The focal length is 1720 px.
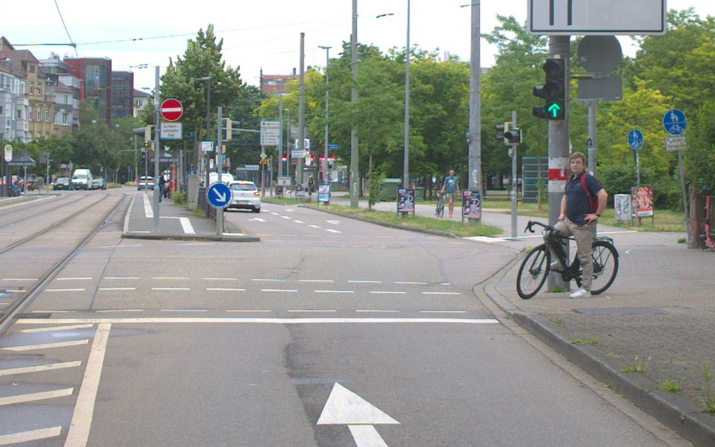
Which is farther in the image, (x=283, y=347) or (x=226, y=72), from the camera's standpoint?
(x=226, y=72)

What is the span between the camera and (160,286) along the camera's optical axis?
2177 centimetres

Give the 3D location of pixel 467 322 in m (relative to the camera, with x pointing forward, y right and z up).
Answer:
(16.91, 1.08, -0.97)

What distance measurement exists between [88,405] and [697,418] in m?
3.77

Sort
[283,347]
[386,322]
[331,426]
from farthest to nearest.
1. [386,322]
2. [283,347]
3. [331,426]

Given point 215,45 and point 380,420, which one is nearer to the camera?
point 380,420

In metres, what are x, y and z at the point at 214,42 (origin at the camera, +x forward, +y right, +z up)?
(59.67, -4.96, 6.26)

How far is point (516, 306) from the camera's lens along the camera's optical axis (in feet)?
63.1

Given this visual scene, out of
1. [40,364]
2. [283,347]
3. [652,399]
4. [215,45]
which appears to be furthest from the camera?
[215,45]

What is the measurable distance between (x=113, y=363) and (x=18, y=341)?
221 centimetres

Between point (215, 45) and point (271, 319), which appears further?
point (215, 45)

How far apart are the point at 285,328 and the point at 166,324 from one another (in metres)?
1.22

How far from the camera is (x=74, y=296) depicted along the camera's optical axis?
20.1 meters

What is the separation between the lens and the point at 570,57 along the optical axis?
73718mm

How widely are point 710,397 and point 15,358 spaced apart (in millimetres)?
5595

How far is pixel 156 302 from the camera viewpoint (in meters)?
19.2

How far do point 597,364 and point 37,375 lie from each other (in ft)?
13.8

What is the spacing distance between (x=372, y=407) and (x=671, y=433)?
6.49 ft

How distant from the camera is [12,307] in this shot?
1840 cm

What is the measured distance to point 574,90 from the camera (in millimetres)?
75987

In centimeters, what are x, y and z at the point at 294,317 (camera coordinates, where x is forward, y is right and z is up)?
(1741, -64, -95)

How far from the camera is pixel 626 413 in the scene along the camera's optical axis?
10.9m

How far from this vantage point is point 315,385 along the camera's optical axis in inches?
471
